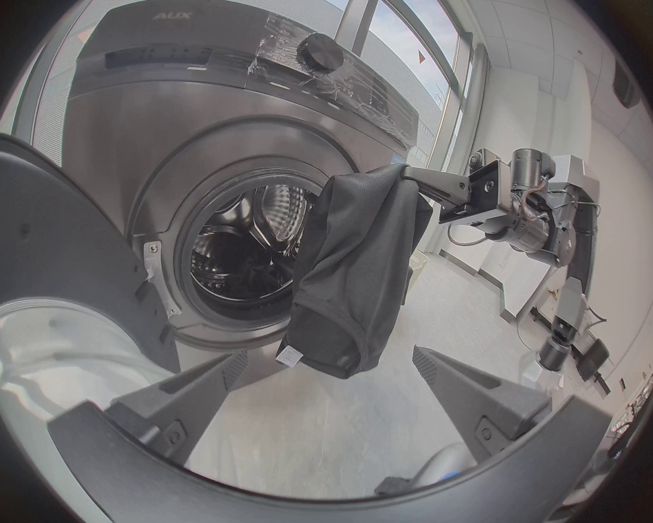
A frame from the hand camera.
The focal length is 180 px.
distance camera to the point at (215, 318) ... 28.7 cm
estimated 3D distance, the point at (476, 210) to the point at (215, 318) ... 42.1 cm
estimated depth of the point at (281, 277) ... 48.0 cm
the point at (270, 222) observed depth ... 57.1 cm
